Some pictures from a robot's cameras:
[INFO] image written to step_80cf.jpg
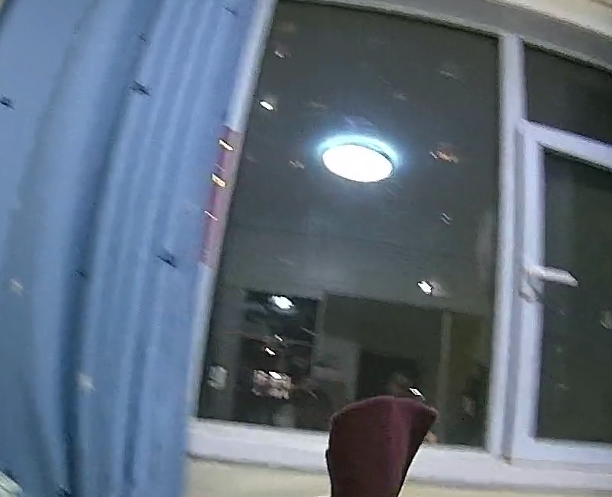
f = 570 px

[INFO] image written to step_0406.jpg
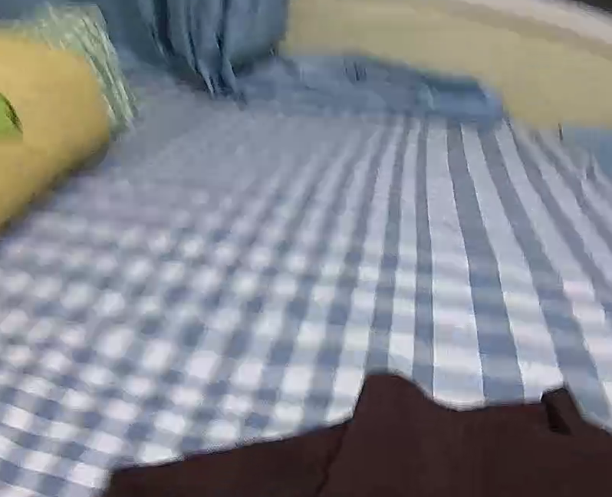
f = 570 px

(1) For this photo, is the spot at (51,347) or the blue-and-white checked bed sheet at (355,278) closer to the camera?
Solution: the spot at (51,347)
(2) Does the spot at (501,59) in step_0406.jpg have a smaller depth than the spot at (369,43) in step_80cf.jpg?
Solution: yes
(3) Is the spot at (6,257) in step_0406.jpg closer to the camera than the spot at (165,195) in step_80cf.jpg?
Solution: yes
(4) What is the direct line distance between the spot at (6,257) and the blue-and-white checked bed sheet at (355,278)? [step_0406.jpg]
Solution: 30 cm
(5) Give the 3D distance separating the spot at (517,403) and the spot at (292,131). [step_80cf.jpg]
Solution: 102 cm
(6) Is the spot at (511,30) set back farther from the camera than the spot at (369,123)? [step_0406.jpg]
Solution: yes
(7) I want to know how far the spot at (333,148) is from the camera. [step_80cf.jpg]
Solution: 170 cm
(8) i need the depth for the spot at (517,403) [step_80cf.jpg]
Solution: 139 cm
